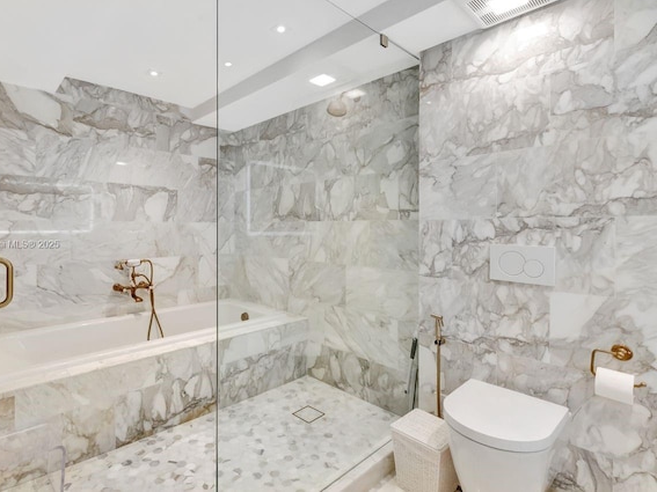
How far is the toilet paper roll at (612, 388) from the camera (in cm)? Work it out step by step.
Endpoints: (594, 380), (633, 390)
True span: about 16.6 cm
Apparent span = sqrt((633 - 594)^2 + (390 - 380)^2) = 40 px
Focal length: about 360 px
Distance from the camera = focal length * true span / apparent span = 360 * 16.6 / 40 = 149.4 cm
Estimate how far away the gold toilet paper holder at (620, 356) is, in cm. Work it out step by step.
Endpoints: (589, 368), (646, 385)
True span: about 24.9 cm
Apparent span = sqrt((646 - 589)^2 + (385 - 368)^2) = 59 px
Distance from the camera = focal length * true span / apparent span = 360 * 24.9 / 59 = 151.9 cm
